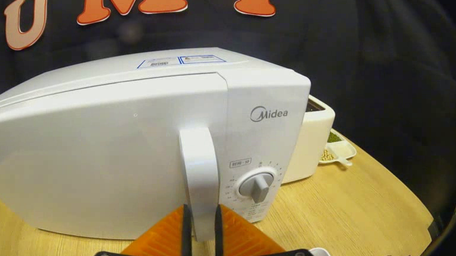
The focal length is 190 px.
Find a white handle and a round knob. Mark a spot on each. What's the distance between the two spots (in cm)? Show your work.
White handle: at (196, 141), depth: about 12.2 cm
Round knob: at (254, 189), depth: about 17.2 cm
Difference across the image: about 7.9 cm
Depth difference = 17.2 - 12.2 = 5.0 cm
Straight-line distance = sqrt(difference across the image^2 + depth difference^2) = sqrt(7.9^2 + 5.0^2) = 9.3 cm
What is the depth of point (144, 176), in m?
0.144
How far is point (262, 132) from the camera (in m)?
0.144
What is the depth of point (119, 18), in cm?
44.4
